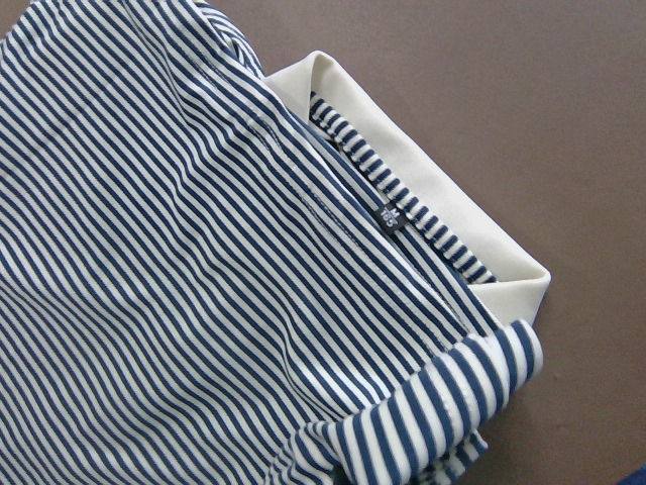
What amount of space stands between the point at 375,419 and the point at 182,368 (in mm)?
116

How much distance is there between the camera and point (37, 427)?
10.67 inches

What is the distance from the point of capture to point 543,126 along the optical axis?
239 millimetres

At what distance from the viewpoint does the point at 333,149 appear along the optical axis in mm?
246

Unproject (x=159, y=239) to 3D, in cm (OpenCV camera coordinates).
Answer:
(-9.3, -0.1, 26.5)

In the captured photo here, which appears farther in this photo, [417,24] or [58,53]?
[58,53]

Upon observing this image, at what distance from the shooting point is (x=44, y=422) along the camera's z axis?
0.270 m

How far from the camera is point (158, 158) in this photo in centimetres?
26.7

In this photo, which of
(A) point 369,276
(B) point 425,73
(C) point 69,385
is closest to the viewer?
(A) point 369,276

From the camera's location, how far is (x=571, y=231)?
0.234 m

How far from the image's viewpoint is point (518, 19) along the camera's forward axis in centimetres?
24.5

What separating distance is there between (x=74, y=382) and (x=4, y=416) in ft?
0.168

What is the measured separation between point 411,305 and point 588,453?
112 millimetres

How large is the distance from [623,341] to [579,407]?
0.127ft

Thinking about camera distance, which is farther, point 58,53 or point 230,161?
point 58,53

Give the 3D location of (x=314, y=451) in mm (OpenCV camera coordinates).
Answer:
(-4, 90, 199)

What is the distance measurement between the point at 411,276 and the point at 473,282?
0.033 metres

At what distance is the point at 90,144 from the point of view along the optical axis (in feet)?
0.907

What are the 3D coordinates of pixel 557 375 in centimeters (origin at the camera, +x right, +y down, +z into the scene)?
(11.5, 6.6, 23.0)

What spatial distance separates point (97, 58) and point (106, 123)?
3.9 cm

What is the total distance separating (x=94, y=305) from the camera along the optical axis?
0.874 ft

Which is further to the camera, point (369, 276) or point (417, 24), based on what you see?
point (417, 24)

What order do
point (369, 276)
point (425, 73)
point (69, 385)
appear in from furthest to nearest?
point (69, 385) → point (425, 73) → point (369, 276)
